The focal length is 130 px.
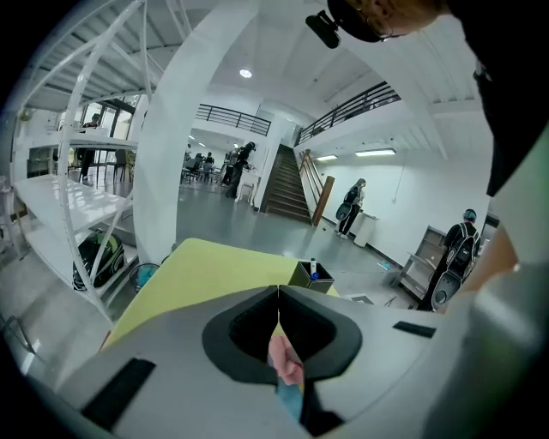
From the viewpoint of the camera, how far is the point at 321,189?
3.370 m

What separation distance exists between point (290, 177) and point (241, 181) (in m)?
1.792

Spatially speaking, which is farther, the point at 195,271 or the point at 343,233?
the point at 343,233

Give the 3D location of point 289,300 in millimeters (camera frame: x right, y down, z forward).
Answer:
(9, 58, 87)

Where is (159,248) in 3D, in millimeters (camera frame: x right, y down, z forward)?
(-829, 188, 719)

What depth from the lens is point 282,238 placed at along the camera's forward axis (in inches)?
75.94

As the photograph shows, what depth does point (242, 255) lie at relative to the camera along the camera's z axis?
1.638 feet

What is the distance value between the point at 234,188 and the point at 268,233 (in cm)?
190.0

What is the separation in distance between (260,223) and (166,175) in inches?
65.35

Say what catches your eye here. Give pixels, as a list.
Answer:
- cloth [285,359]

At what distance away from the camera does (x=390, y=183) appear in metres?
2.455

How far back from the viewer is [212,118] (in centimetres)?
435.8

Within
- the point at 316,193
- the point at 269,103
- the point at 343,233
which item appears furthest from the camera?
the point at 269,103

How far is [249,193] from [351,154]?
3446mm

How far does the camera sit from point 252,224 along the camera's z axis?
2.103 meters

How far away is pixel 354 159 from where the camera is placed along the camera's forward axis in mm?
3476

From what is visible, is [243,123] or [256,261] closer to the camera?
[256,261]

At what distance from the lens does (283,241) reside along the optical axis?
185.1 centimetres
